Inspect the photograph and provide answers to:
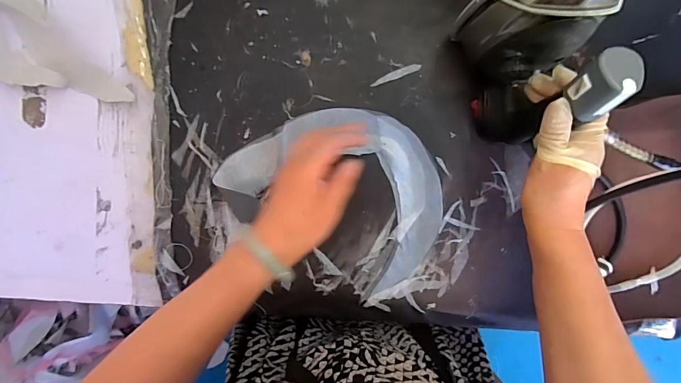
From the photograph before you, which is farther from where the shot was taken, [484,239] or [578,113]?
[484,239]

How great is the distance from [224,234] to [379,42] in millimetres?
290

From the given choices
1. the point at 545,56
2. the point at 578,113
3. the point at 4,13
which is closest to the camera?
the point at 578,113

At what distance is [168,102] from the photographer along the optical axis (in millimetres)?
435

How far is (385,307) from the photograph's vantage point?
1.552ft

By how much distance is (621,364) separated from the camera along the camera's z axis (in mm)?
302

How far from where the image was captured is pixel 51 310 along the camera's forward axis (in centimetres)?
80.5

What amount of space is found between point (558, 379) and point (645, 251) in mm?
252

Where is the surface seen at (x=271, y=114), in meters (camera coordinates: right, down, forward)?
(-0.081, -0.089, 0.444)

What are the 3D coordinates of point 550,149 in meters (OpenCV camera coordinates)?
(0.177, -0.035, 0.323)

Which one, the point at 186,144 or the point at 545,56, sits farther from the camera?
the point at 186,144

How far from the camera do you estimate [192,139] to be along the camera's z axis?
441 millimetres

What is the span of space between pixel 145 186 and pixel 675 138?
2.076 ft

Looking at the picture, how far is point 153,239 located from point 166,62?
20.5 cm

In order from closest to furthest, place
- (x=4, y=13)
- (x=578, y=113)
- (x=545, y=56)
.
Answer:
(x=578, y=113) → (x=545, y=56) → (x=4, y=13)

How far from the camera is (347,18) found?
440mm

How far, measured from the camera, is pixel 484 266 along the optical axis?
0.47 meters

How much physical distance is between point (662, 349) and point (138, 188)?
1.84 metres

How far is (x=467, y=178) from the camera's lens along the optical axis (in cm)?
46.2

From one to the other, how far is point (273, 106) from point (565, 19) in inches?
11.61

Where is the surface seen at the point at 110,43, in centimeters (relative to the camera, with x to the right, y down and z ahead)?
(-26.5, -17.0, 43.8)

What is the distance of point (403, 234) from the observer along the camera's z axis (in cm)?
46.3

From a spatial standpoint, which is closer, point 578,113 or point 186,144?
point 578,113
